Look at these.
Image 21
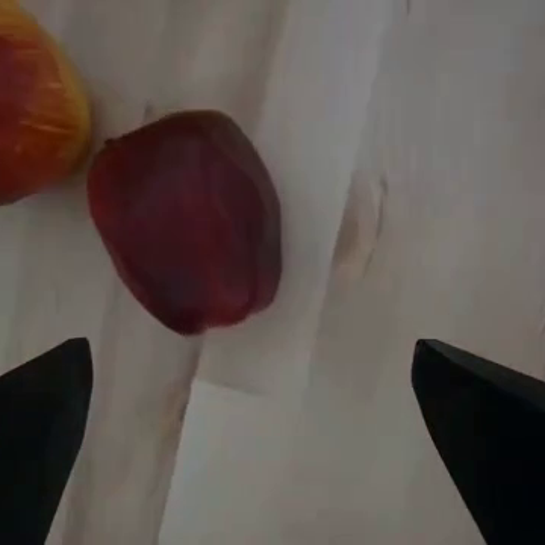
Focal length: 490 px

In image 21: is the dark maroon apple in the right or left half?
Left.
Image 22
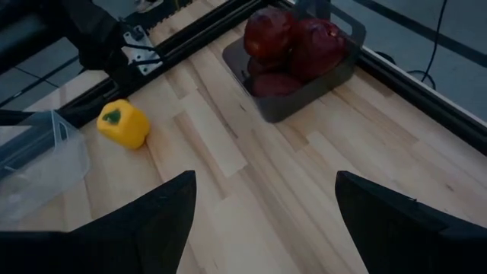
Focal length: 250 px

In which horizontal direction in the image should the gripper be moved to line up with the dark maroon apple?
Right.
